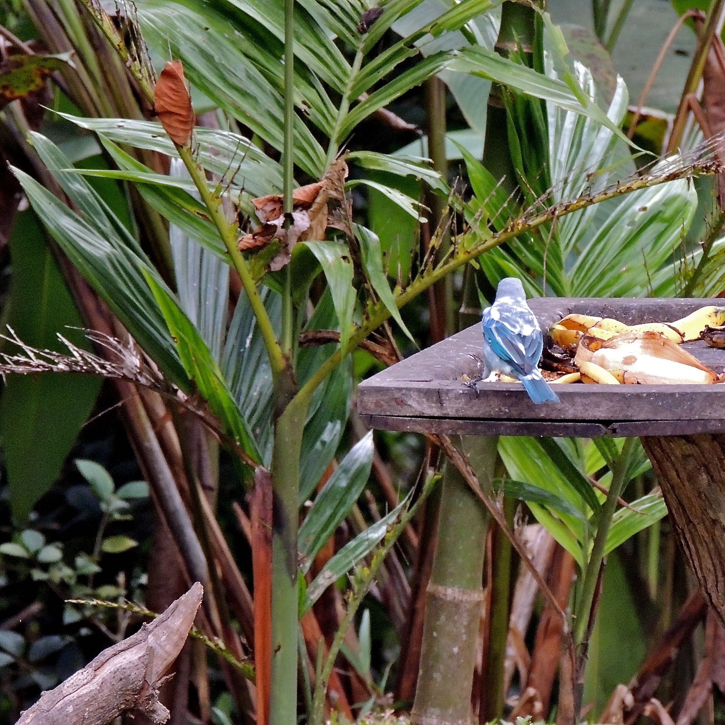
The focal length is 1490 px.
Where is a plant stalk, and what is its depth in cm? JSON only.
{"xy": [456, 592], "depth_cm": 203.6}
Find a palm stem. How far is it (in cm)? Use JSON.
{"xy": [236, 260], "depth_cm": 170.8}
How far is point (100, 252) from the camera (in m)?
1.835
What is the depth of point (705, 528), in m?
1.719
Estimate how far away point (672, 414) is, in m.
1.374
